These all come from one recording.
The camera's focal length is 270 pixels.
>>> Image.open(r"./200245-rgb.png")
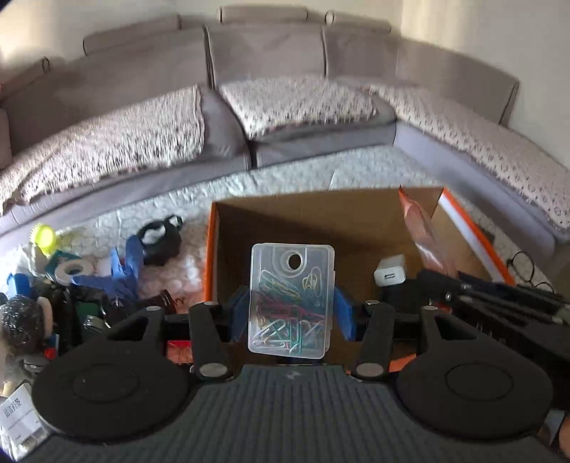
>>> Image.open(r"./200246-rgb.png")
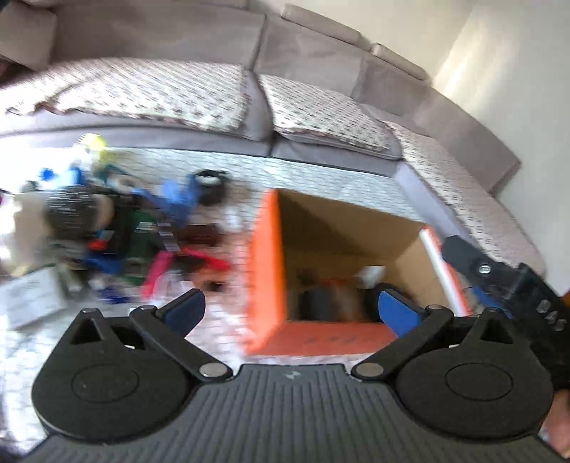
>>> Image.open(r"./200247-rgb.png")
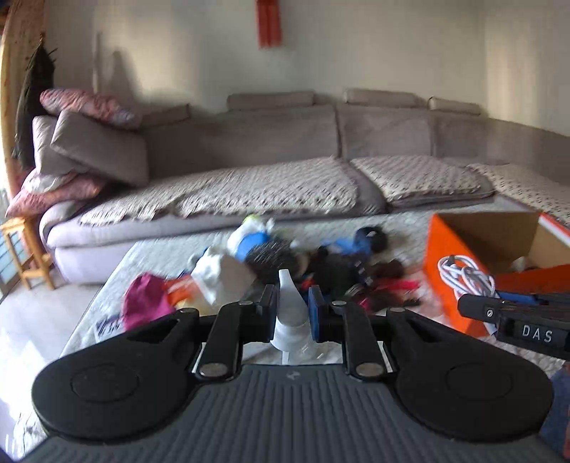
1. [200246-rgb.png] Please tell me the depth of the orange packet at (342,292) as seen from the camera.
The orange packet at (342,292) appears at a camera distance of 32.9 centimeters.
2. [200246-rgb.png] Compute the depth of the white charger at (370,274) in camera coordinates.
The depth of the white charger at (370,274) is 34.4 centimeters.
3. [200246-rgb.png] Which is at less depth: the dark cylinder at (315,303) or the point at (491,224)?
Of the dark cylinder at (315,303) and the point at (491,224), the lower depth value goes to the dark cylinder at (315,303).
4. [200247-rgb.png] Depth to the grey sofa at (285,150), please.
The distance between the camera and the grey sofa at (285,150) comes out to 139.5 centimeters.
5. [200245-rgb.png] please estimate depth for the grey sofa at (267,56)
Seen from the camera, the grey sofa at (267,56) lies at a depth of 108.3 centimeters.
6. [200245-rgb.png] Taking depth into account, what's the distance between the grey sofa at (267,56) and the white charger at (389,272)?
A straight line from the grey sofa at (267,56) to the white charger at (389,272) would be 124.8 centimeters long.
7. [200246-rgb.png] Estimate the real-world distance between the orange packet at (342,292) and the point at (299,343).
distance from the orange packet at (342,292) to the point at (299,343) is roughly 11.7 centimeters
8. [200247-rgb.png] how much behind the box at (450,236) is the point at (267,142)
The camera's distance to the point at (267,142) is greater than its distance to the box at (450,236) by 108.7 centimeters.
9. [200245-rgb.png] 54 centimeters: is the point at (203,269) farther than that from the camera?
Nope
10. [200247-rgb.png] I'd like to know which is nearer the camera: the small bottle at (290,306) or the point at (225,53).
When the small bottle at (290,306) and the point at (225,53) are compared by distance to the camera, the closer is the small bottle at (290,306).
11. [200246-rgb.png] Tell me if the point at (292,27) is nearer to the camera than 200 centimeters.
Yep
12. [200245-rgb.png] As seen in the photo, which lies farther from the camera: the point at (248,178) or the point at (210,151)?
Comparing the point at (248,178) with the point at (210,151), the object at greater depth is the point at (210,151).
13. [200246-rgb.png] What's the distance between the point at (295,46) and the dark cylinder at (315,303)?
The point at (295,46) and the dark cylinder at (315,303) sit about 133.3 centimeters from each other.
